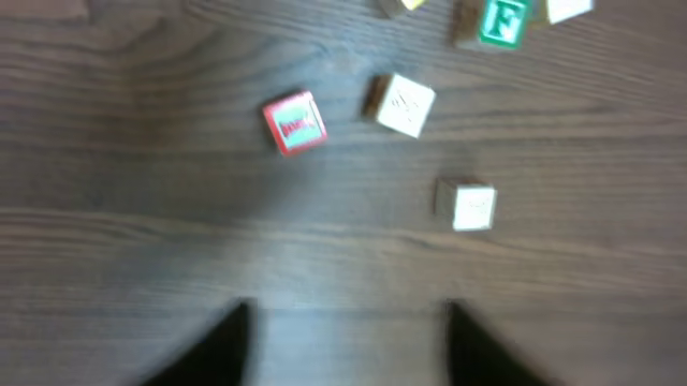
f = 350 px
How about the red-printed cube, does it exceed 7 cm across?
no

Guess how far the red-printed cube is from the lens. In centimeters, please.
19.8 cm

